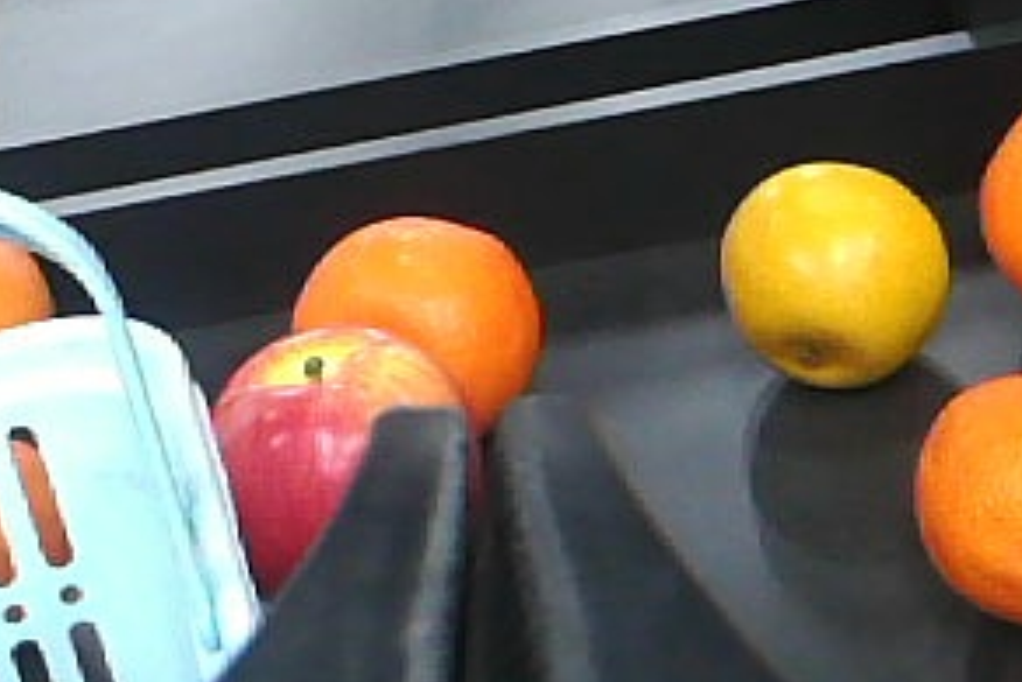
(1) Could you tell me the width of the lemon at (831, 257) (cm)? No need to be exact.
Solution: Something like 8 cm.
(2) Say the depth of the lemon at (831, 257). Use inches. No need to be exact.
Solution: Depth: 24 in.
